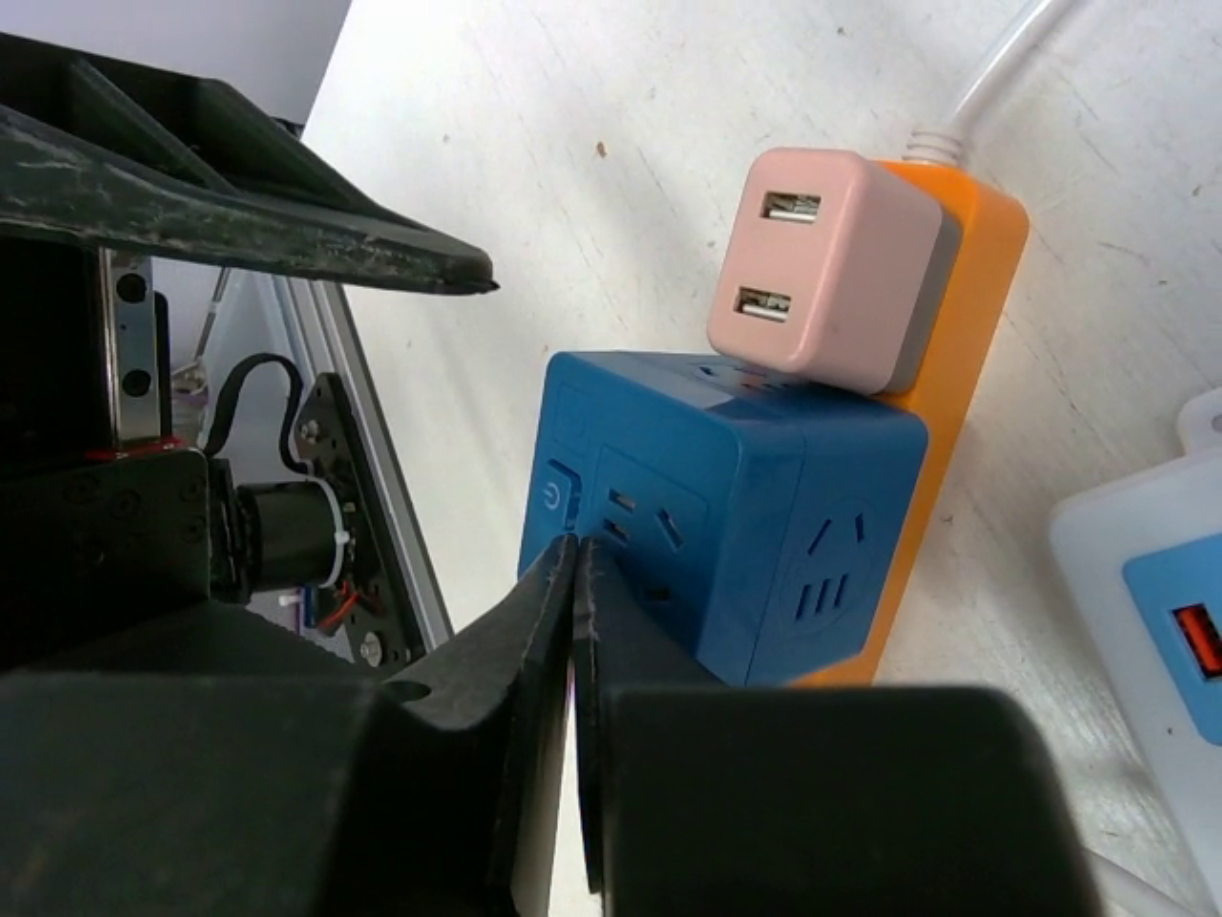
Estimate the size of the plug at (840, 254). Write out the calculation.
Physical span ~ 3.9 cm
Edge pixels: (805, 377), (867, 162)
Span in pixels = sqrt((867 - 805)**2 + (377 - 162)**2) = 224 px
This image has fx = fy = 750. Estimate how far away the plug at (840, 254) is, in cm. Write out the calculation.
Depth = focal length * physical span / span in pixels = 750 * 3.9 / 224 = 13.1 cm
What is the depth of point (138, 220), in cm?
9.8
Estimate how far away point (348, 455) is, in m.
0.44
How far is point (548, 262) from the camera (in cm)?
31.2
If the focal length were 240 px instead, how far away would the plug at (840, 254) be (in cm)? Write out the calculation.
Depth = focal length * physical span / span in pixels = 240 * 3.9 / 224 = 4.2 cm
